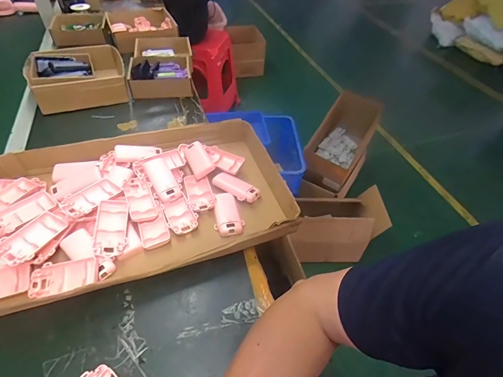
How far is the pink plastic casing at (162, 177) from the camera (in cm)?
57.8
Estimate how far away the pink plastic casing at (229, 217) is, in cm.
54.7
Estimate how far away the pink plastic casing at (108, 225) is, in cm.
48.8
